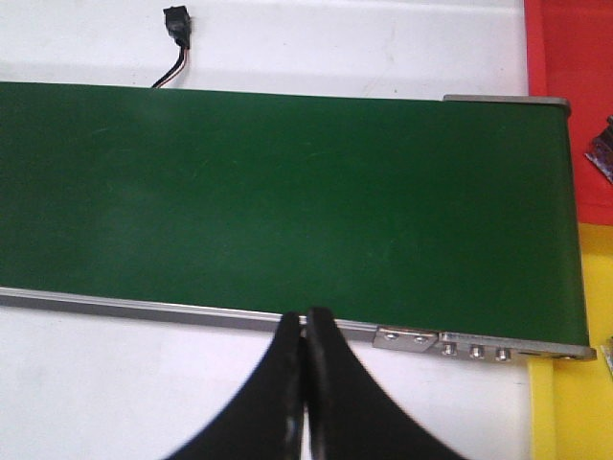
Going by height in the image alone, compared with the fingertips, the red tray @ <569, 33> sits higher.
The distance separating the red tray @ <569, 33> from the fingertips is 0.412 m.
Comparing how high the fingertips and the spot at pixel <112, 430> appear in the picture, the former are higher.
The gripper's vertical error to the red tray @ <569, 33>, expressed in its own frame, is 0.077 m up.
